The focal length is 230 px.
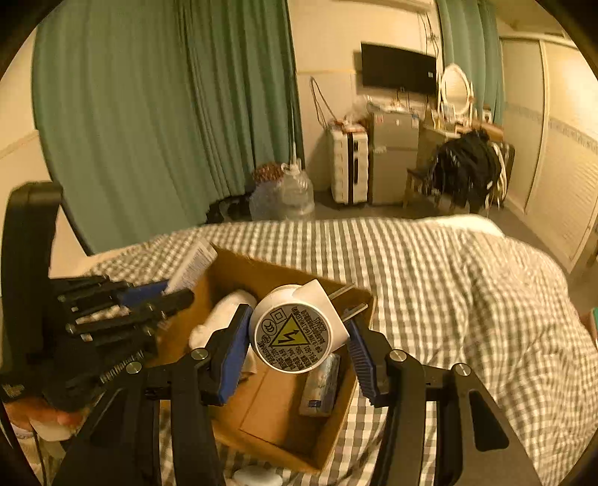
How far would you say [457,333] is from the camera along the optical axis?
254 mm

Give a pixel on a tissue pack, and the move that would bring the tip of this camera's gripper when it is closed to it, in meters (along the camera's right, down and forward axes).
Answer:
(321, 385), offset (0.023, 0.102, 0.078)

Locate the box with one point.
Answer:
[262,273]

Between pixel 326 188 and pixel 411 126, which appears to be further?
pixel 326 188

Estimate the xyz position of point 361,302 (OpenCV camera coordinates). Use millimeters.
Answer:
(66, 55, 234)

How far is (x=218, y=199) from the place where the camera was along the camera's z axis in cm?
213.6

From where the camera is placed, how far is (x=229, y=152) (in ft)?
6.496

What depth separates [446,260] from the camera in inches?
14.20

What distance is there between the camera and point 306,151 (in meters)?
1.967

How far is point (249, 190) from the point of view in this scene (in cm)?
223.9

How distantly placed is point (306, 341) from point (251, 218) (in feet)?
5.950

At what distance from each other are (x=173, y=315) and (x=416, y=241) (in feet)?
1.314

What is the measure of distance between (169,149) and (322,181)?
4.548ft

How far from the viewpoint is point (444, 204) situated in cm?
108.2

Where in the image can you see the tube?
[194,265]

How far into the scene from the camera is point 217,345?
0.080m

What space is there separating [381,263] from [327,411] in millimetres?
242

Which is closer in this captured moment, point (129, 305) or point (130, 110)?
point (129, 305)

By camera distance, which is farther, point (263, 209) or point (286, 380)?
point (263, 209)

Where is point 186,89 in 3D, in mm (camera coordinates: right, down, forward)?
(-971, -1396, 1458)
